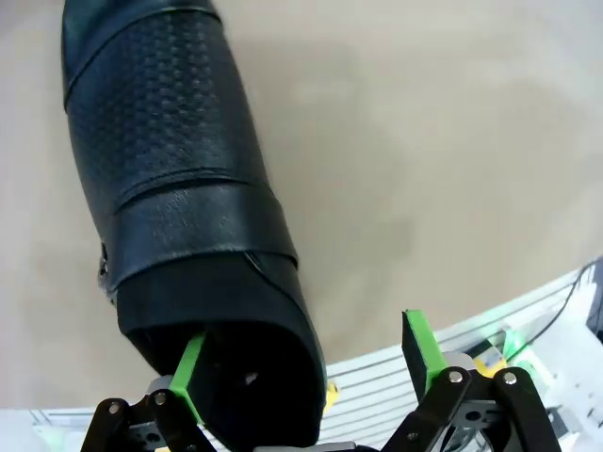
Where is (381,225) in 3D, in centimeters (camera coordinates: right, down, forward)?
(4.8, -0.3, 20.5)

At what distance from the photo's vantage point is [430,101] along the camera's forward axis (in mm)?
181

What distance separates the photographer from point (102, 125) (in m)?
0.12

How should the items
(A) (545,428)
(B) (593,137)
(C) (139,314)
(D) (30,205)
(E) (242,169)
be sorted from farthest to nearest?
(B) (593,137) → (D) (30,205) → (E) (242,169) → (C) (139,314) → (A) (545,428)

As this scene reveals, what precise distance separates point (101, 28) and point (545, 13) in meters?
0.28

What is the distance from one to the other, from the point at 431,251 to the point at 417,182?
51 mm

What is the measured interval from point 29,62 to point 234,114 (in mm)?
137

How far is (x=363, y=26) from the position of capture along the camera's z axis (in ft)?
0.52

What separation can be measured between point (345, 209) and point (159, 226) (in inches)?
4.54

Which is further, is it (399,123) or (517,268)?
(517,268)

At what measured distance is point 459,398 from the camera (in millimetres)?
83

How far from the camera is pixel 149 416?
0.09 meters

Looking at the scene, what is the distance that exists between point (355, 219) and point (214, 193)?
0.11 metres

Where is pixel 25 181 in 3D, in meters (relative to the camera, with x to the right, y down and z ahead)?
(-0.166, -0.030, 0.155)

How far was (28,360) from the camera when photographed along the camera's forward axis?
0.20m

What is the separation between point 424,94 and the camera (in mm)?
179

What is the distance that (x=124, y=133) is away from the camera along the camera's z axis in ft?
0.38

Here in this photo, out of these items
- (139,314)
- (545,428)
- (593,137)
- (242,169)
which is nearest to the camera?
(545,428)

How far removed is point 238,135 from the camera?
127mm

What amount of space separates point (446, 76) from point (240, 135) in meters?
0.13

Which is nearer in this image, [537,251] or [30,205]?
[30,205]

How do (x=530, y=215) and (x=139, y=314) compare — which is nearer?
(x=139, y=314)

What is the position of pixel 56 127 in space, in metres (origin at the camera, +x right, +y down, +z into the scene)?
(-0.137, -0.058, 0.149)
